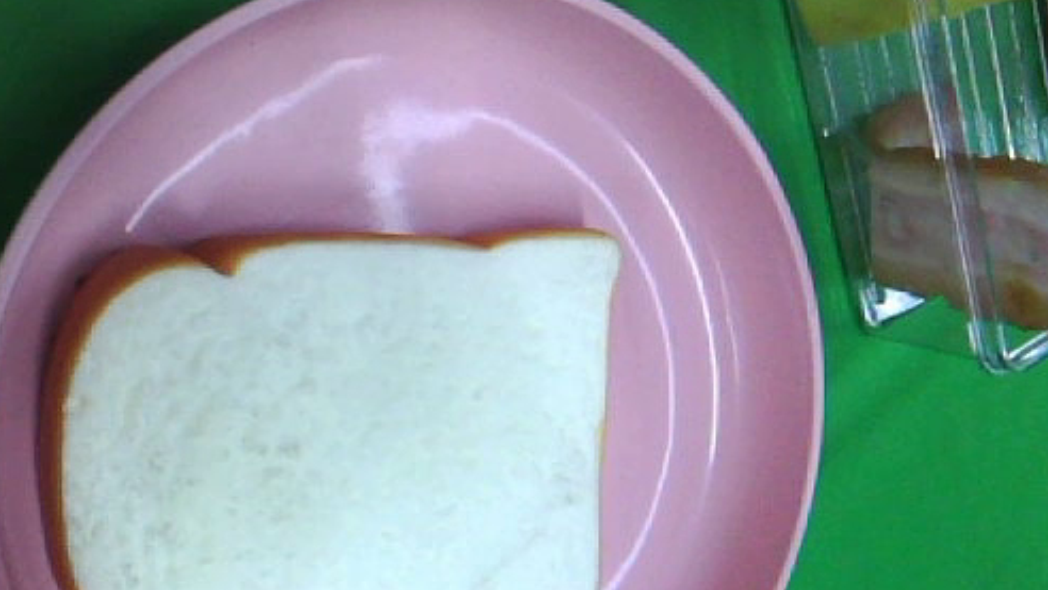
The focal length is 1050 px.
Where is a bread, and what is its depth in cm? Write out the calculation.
Position in the image: (322, 441)
Edge pixels: (45, 470), (599, 459)
Apparent size = sqrt((599 - 45)^2 + (470 - 459)^2) = 554 px
Real size ≈ 12.7 cm
Depth = focal length * real size / apparent size = 1050 * 12.7 / 554 = 24.1 cm
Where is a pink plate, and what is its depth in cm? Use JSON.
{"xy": [450, 99], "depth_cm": 24.0}
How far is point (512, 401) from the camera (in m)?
0.238
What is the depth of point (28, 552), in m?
0.209
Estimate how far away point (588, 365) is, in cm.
25.3
